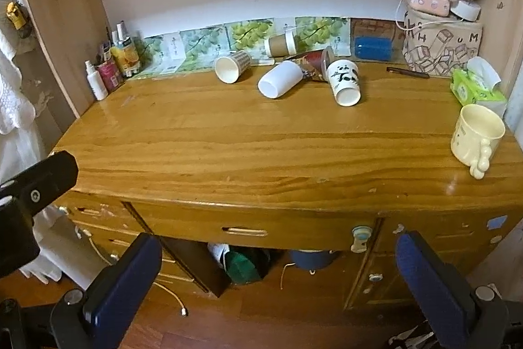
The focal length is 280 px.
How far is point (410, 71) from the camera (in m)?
0.633
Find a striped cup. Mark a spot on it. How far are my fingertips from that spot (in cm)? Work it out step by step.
Where the fingertips would meet: at (282, 230), depth ~ 12.9 cm
Striped cup: at (232, 66), depth ~ 65.7 cm
Ahead = object depth - fingertip depth = 65.7 - 12.9 = 52.8 cm
Right of the fingertips ~ -11.8 cm
Down from the fingertips ~ -24.5 cm
Straight-line distance = sqrt(ahead**2 + right**2 + down**2) = sqrt(52.8**2 + (-11.8)**2 + (-24.5)**2) = 59.4 cm
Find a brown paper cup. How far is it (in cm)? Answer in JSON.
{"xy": [281, 43], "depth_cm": 71.6}
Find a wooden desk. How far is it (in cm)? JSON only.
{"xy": [275, 150], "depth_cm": 49.7}
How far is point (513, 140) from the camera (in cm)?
44.9
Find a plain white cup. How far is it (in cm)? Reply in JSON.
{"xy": [280, 79], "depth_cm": 58.3}
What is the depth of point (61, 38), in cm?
56.3
